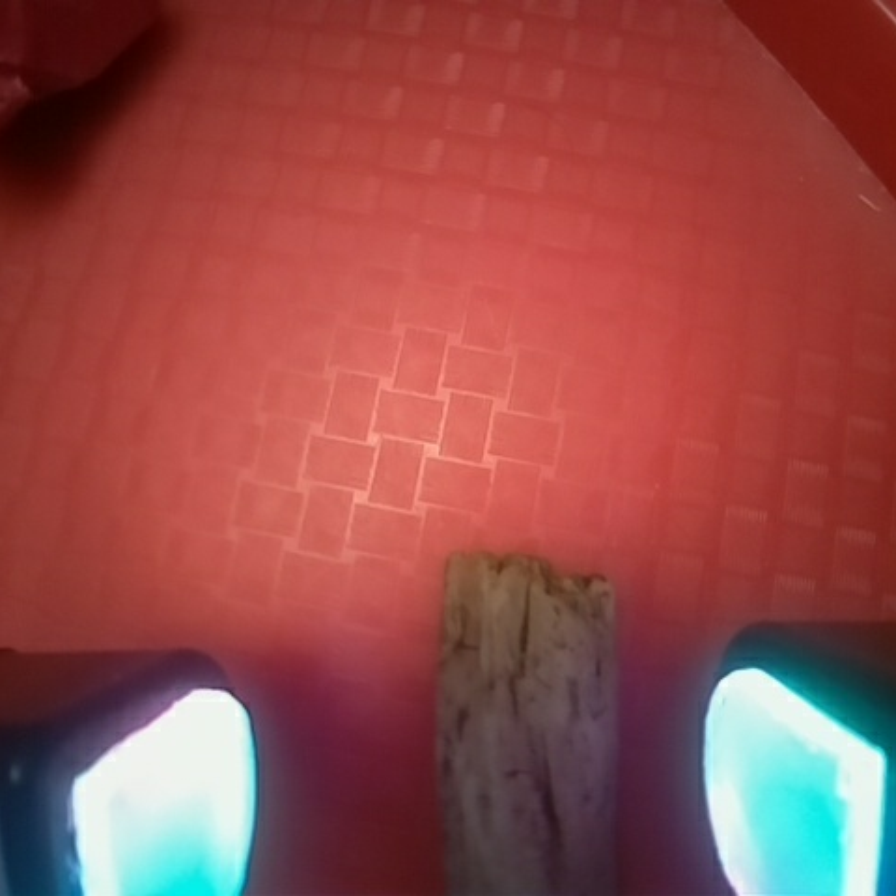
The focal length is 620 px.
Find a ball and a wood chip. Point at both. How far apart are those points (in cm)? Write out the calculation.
Ball: pixel (4, 64), depth ≈ 7.6 cm
Wood chip: pixel (525, 717), depth ≈ 7.6 cm
Difference in the image plane ≈ 11.2 cm
Depth difference = 7.6 − 7.6 = 0.0 cm
Total distance = √(difference in the image plane² + depth difference²) = √(11.2² + 0.0²) = 11.2 cm
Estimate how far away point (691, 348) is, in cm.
9.4
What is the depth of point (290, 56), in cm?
10.0
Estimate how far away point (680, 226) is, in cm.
9.6
